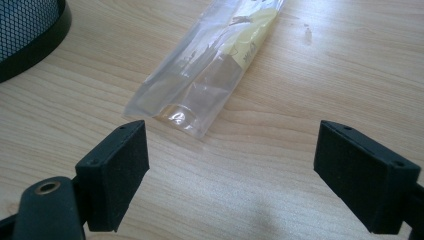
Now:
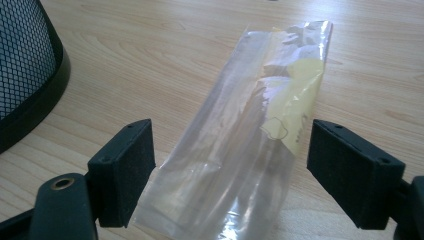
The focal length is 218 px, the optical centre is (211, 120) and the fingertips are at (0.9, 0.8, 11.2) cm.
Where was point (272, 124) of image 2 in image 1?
[226, 47]
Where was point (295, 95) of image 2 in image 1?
[250, 32]
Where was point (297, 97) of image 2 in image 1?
[251, 33]
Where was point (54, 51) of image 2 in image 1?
[58, 3]
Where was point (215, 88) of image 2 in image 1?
[191, 33]
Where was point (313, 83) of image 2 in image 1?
[265, 25]
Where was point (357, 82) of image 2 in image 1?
[309, 32]
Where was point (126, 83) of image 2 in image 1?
[119, 29]
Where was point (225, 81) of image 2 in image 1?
[200, 28]
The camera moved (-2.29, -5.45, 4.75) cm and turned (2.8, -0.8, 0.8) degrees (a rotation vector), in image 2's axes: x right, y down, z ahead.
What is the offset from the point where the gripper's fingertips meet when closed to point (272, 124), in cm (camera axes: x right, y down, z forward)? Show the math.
In image 1: (226, 47)
Lens distortion: small
Without the rotation = (226, 47) rotated by (-2.8, 0.8, -0.8) degrees = (228, 58)
Disparity in y = 58 - 124 = -66 px
Pixels from centre = 58 - 120 = -62 px
Depth = (focal length × move down - pixels from centre × move ahead) / disparity = (218 × (-5.45) - (-62) × 4.75) / (-66) = (-1188.1 - (-294.5)) / (-66) = -893.6 / (-66) = 13.5 cm
Right of the camera = (x - centre x) × depth / focal length = (272 - 211) × 13.5 / 218 = 3.8 cm
Down from the camera = (y - centre y) × depth / focal length = (124 - 120) × 13.5 / 218 = 0.2 cm
Offset = (right, down, depth) - fingertips = (3.8, 0.2, 13.5) - (0.9, 0.8, 11.2) = (2.9, -0.6, 2.3) cm
Would the fingertips close on that exact spot? no
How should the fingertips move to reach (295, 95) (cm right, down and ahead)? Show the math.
In image 1: (250, 32)
Lens distortion: small
Without the rotation = (250, 32) rotated by (-2.8, 0.8, -0.8) degrees = (251, 43)
Disparity in y = 43 - 95 = -52 px
Pixels from centre = 43 - 120 = -77 px
Depth = (focal length × move down - pixels from centre × move ahead) / disparity = (218 × (-5.45) - (-77) × 4.75) / (-52) = (-1188.1 - (-365.75)) / (-52) = -822.35 / (-52) = 15.8 cm
Right of the camera = (x - centre x) × depth / focal length = (295 - 211) × 15.8 / 218 = 6.1 cm
Down from the camera = (y - centre y) × depth / focal length = (95 - 120) × 15.8 / 218 = -1.8 cm
Offset = (right, down, depth) - fingertips = (6.1, -1.8, 15.8) - (0.9, 0.8, 11.2) = (5.2, -2.6, 4.6) cm
Would the fingertips close on that exact spot? no
